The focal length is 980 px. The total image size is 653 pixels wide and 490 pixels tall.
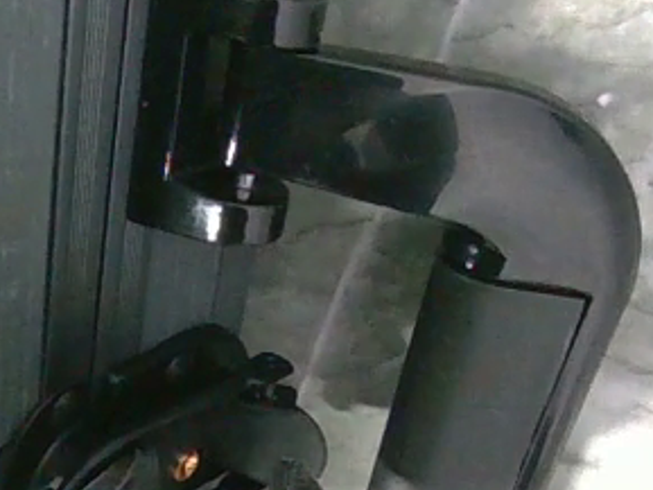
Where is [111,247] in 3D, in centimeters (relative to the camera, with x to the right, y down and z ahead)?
(-3.1, 0.0, 13.9)

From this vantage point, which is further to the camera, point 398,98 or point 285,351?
point 285,351

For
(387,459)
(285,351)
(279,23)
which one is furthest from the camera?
(285,351)

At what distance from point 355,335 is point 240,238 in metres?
0.052

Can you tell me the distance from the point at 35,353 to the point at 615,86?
9.0 cm

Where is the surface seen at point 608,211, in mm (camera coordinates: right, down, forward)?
(37, -4, 134)

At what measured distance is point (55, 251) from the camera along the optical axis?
0.430 feet

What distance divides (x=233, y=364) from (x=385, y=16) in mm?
60

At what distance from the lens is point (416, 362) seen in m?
0.150

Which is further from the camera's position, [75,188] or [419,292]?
[419,292]

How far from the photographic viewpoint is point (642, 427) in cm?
15.4

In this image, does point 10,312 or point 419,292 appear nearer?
point 10,312

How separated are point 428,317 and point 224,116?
0.144 feet

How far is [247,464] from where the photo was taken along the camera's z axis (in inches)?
6.25

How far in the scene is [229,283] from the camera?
173mm

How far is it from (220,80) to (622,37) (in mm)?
56

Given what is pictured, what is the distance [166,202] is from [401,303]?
55 mm

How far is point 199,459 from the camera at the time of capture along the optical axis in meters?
0.152

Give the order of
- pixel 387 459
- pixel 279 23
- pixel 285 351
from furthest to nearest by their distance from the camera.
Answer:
pixel 285 351 → pixel 387 459 → pixel 279 23

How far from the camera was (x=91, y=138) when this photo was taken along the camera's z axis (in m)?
0.129

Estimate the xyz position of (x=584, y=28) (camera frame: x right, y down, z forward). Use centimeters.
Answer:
(3.5, -3.0, 14.4)

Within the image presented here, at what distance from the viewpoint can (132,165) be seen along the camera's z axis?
136 millimetres

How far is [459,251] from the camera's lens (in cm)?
14.2
